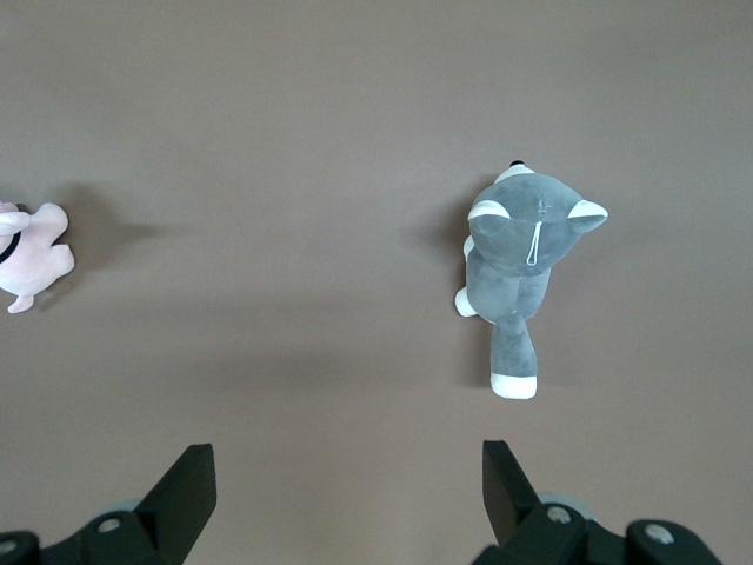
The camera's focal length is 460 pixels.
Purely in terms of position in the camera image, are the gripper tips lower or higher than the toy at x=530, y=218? lower
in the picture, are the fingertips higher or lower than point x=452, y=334 lower
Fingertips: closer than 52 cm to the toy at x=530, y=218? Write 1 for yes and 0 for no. 1
